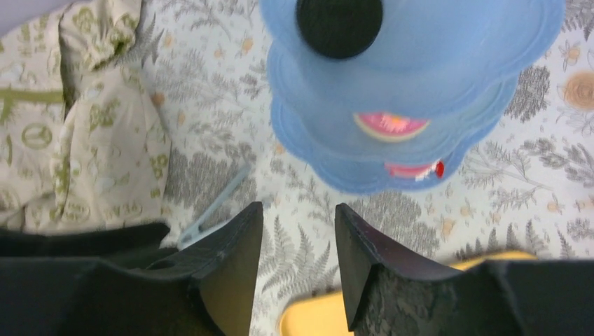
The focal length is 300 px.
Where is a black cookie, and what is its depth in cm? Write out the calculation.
Position in the image: (339, 24)
Opposite edges: (300, 29), (379, 29)
Size in pixels = 379 − 300 = 79 px
Real size ≈ 4.3 cm
Distance = focal length × real size / size in pixels = 300 × 4.3 / 79 = 16.3 cm
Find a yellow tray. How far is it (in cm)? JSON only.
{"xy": [314, 318], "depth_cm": 37.1}
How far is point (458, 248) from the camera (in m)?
0.34
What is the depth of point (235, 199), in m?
0.40
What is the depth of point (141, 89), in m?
0.38
